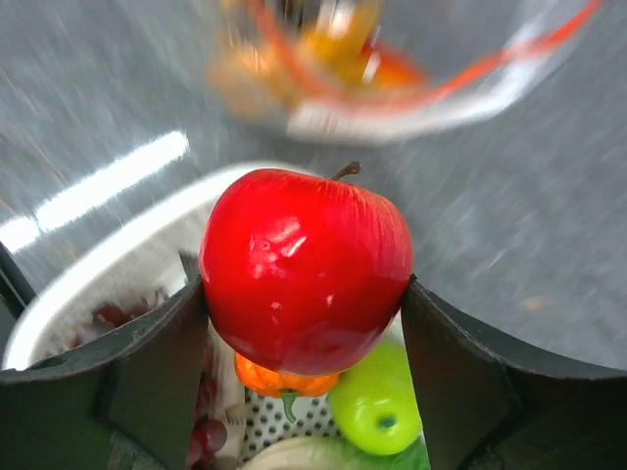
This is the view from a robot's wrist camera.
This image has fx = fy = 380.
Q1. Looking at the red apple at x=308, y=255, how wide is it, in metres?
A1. 0.069 metres

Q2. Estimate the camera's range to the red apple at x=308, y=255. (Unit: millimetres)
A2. 111 millimetres

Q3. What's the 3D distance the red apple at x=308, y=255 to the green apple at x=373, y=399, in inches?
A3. 7.8 inches

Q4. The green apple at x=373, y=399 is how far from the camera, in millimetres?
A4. 270 millimetres

